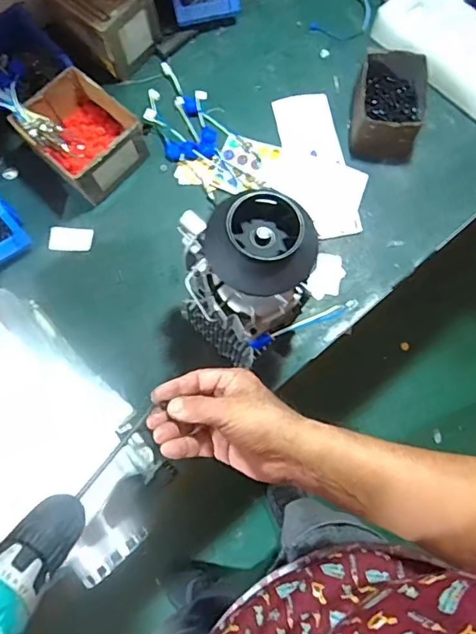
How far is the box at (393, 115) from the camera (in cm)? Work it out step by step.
Endpoints: (395, 50), (384, 164)
Physical size ≈ 18.6 cm
Size in the image = √((395 − 384)² + (164 − 50)²) = 115 px
Focal length ≈ 490 px
Distance from the camera = focal length × physical size / size in the image = 490 × 18.6 / 115 = 79.3 cm
